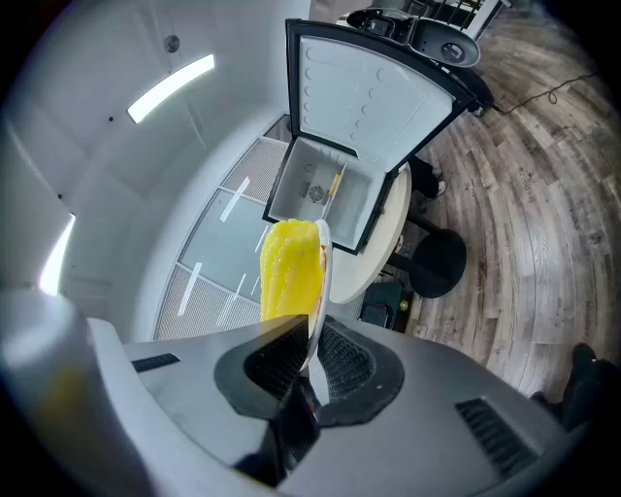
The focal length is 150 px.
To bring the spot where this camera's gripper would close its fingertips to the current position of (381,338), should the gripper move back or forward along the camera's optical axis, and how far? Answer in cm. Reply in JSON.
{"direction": "back", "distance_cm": 3.9}

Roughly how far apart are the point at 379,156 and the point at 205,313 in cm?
195.3

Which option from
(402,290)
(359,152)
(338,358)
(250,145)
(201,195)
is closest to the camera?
(338,358)

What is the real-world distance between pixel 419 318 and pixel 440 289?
265 mm

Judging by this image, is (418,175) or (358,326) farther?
(418,175)

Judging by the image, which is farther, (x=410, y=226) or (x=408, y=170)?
(x=410, y=226)

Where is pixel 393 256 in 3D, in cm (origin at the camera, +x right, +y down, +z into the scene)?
(42.9, 6.8, 71.0)

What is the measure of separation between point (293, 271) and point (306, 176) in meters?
0.751

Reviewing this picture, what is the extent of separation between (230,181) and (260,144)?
81.5 centimetres

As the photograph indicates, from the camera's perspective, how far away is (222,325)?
4.257 feet

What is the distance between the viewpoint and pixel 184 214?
1532 mm

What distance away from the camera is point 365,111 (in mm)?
317

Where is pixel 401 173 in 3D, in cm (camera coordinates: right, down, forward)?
(36.2, -28.6, 50.6)

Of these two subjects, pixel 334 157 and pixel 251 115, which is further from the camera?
pixel 251 115

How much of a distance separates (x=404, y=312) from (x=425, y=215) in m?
0.896

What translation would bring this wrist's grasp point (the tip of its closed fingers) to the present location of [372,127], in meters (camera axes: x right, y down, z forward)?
(0.192, -0.410, 0.255)

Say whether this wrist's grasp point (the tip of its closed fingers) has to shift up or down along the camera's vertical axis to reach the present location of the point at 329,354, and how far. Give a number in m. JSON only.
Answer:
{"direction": "down", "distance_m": 0.024}

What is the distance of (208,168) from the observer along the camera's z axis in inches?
68.28

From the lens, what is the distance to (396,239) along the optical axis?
0.442 meters

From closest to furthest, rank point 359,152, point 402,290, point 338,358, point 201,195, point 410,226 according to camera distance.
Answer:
point 338,358 → point 359,152 → point 402,290 → point 410,226 → point 201,195

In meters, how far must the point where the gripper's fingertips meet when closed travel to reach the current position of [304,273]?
0.031

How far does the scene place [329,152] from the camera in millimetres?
573

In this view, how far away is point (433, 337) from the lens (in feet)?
2.227

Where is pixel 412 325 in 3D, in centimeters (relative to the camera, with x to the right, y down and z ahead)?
(75.4, 61.1, 88.3)

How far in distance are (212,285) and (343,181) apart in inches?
63.26

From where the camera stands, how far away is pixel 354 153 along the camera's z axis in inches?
19.59

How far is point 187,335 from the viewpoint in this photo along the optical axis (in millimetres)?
1202
